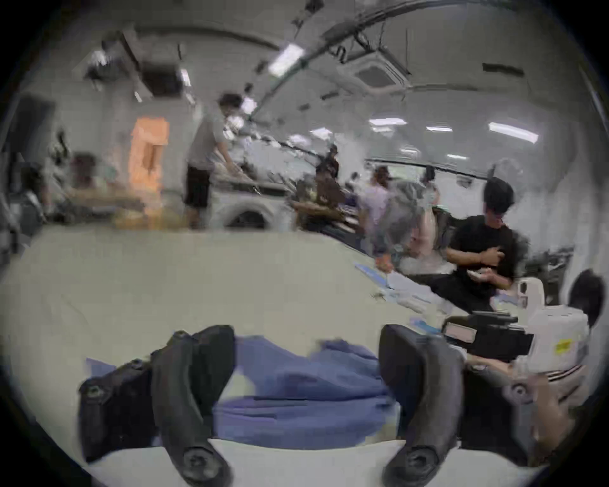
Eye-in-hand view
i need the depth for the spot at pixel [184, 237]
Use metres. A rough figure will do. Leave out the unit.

0.70

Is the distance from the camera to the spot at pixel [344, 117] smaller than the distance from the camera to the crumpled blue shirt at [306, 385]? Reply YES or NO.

NO

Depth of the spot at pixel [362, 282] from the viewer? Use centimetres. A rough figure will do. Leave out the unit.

63

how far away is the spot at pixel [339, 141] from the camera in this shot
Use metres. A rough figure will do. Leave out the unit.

6.10

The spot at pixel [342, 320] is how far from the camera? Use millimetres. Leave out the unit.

408

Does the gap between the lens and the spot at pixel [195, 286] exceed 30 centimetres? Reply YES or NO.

YES

